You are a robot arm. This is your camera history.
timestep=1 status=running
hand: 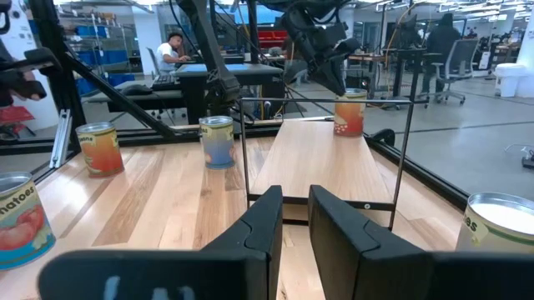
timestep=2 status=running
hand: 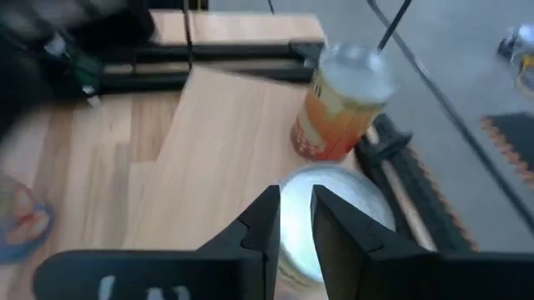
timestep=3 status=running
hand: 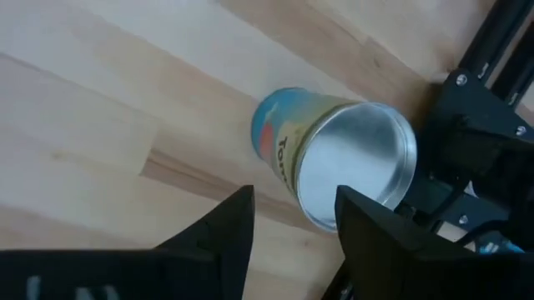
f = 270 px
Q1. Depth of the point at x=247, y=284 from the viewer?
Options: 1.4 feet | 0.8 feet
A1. 0.8 feet

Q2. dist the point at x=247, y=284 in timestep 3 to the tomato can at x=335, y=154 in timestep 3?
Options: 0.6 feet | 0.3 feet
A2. 0.6 feet

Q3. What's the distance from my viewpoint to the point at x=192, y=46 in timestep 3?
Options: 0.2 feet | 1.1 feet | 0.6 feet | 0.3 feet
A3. 0.6 feet

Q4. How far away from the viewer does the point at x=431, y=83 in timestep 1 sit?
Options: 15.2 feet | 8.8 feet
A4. 15.2 feet

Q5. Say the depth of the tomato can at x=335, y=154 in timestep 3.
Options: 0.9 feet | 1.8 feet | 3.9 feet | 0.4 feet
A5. 0.4 feet

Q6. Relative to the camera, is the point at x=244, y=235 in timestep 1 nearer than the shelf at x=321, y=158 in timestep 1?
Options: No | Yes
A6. Yes

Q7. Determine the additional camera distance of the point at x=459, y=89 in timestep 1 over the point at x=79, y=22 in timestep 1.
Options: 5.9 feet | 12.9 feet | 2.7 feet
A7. 2.7 feet

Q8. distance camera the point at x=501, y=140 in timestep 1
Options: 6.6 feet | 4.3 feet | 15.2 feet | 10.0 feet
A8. 10.0 feet

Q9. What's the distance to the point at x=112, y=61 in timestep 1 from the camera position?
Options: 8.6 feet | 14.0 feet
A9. 14.0 feet

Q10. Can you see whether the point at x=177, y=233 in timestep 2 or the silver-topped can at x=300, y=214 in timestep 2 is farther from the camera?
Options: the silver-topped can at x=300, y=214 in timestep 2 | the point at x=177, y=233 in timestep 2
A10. the point at x=177, y=233 in timestep 2

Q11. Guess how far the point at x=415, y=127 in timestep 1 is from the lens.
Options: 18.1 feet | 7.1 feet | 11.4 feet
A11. 11.4 feet

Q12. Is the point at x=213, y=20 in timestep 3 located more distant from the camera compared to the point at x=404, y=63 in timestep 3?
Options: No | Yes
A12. No

